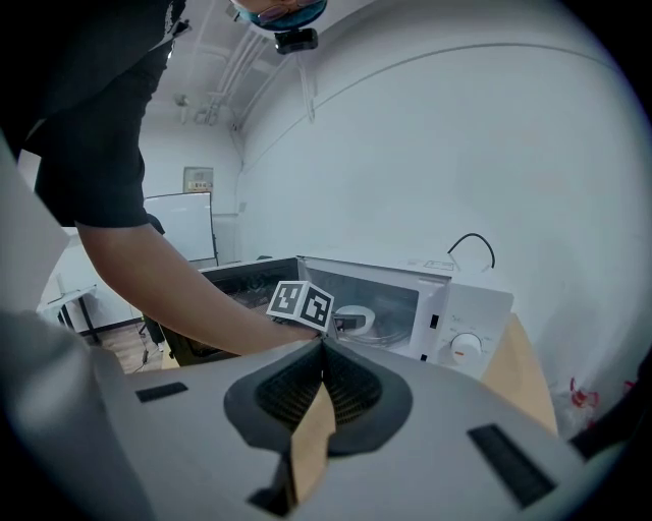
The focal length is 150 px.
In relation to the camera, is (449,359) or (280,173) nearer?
(449,359)

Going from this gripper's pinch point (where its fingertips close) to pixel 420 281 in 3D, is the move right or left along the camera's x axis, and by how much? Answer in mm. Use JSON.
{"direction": "right", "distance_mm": 142}

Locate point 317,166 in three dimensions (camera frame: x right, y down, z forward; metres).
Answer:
(-0.058, -0.687, 1.016)

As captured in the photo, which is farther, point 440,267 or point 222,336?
point 440,267

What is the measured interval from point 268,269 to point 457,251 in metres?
0.74

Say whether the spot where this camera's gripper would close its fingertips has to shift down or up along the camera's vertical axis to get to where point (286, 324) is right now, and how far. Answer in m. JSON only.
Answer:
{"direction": "down", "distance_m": 0.047}

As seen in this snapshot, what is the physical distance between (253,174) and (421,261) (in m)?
2.18

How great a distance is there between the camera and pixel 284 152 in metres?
1.25

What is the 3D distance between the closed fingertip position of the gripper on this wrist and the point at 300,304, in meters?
0.11

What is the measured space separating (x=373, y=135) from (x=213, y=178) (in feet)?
7.50

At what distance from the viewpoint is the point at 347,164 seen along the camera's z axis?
850 millimetres

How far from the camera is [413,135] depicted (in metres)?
0.57

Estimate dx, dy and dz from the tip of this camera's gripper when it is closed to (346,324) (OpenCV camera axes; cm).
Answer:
(4.9, 7.0, 17.6)

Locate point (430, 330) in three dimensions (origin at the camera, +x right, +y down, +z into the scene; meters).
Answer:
(0.156, 0.104, 0.191)

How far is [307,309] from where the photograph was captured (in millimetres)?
218

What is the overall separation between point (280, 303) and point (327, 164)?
3.377ft

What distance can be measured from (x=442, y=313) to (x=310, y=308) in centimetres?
18.4

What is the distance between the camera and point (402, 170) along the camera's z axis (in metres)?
0.65

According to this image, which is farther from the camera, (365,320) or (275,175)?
(275,175)

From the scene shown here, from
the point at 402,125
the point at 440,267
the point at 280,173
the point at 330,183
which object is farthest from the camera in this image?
the point at 280,173

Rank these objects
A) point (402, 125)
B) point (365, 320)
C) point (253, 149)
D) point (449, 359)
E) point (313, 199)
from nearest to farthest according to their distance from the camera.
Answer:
1. point (449, 359)
2. point (365, 320)
3. point (402, 125)
4. point (313, 199)
5. point (253, 149)

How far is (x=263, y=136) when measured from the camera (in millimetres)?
1497

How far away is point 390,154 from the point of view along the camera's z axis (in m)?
0.67

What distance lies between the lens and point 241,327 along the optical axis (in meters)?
0.17

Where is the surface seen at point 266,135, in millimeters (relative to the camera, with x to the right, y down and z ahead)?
(-692, -1467, 1446)

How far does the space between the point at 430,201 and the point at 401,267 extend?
1.921ft

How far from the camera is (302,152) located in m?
1.10
